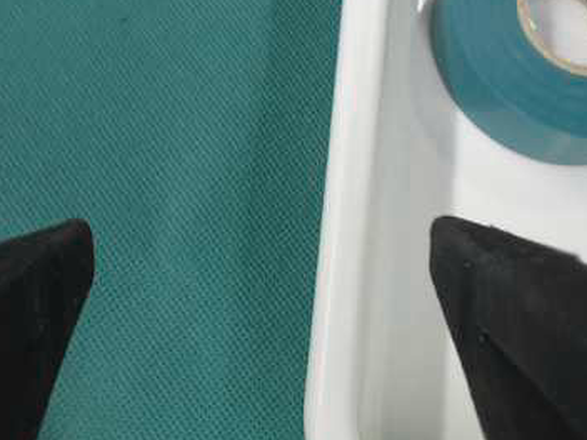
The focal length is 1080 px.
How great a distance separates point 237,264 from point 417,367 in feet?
0.161

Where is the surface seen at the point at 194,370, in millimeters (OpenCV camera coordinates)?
(-23, 35, 248)

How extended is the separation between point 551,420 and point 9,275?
0.211ft

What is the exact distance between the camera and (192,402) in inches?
9.69

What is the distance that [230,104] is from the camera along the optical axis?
270mm

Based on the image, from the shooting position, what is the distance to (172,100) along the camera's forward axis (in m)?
0.267

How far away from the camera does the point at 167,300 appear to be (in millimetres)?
252

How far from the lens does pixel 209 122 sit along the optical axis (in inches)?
10.53

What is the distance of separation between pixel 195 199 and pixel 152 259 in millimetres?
18

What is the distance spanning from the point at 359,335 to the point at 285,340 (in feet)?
0.139

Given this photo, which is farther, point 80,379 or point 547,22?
point 547,22

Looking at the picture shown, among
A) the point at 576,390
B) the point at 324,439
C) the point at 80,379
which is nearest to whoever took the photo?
the point at 576,390

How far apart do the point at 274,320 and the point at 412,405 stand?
0.038 m

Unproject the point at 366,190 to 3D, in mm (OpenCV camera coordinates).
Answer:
(15, -6, 222)

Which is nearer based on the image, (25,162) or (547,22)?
(25,162)

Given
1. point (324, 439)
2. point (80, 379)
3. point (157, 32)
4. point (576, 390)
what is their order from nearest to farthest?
point (576, 390), point (324, 439), point (80, 379), point (157, 32)

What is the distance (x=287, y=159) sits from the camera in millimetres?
268

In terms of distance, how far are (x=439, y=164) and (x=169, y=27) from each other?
0.076 m

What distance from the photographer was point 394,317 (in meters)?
0.259

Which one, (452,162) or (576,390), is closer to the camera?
(576,390)

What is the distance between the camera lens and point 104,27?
0.270 meters

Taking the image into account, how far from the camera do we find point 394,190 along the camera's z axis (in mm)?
269

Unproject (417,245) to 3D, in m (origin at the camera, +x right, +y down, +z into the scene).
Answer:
(0.030, 0.006, 0.266)
